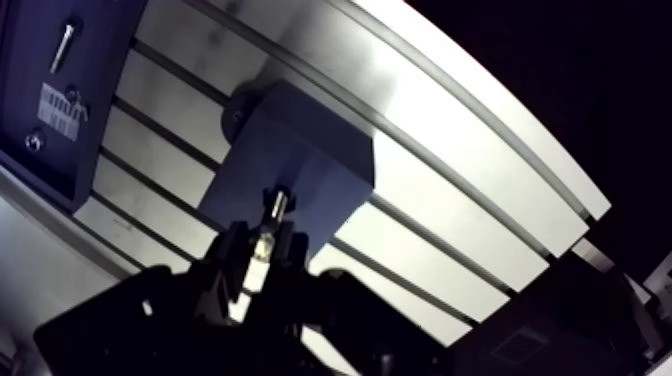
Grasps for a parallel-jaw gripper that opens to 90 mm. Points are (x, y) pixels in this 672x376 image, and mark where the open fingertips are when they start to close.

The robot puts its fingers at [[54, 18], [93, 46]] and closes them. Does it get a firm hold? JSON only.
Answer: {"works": true}

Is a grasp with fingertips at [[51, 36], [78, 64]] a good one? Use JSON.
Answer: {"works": true}

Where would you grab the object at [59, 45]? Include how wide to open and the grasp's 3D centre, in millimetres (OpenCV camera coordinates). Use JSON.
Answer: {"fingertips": [[54, 35], [77, 58]], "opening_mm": 31, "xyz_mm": [-206, -118, 227]}

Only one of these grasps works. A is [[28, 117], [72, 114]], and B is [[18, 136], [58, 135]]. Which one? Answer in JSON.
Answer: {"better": "B", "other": "misses"}

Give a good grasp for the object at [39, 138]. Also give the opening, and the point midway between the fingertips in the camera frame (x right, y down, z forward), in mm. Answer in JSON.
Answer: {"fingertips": [[27, 127], [48, 151]], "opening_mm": 33, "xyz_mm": [-266, -54, 268]}

